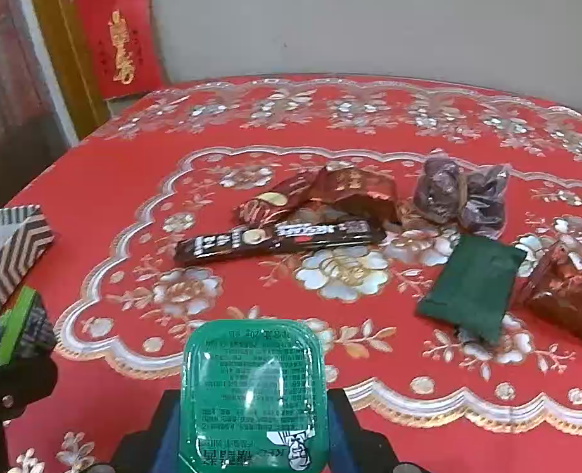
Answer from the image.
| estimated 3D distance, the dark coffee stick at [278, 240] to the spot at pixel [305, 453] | 7.2in |
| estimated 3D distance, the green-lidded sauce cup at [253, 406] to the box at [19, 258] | 10.6in |
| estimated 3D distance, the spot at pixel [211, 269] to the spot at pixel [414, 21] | 21.5in |
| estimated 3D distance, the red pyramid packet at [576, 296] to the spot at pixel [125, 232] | 13.1in |
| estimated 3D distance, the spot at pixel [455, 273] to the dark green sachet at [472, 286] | 0.6in |
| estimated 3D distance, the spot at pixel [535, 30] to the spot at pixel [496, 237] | 19.5in |
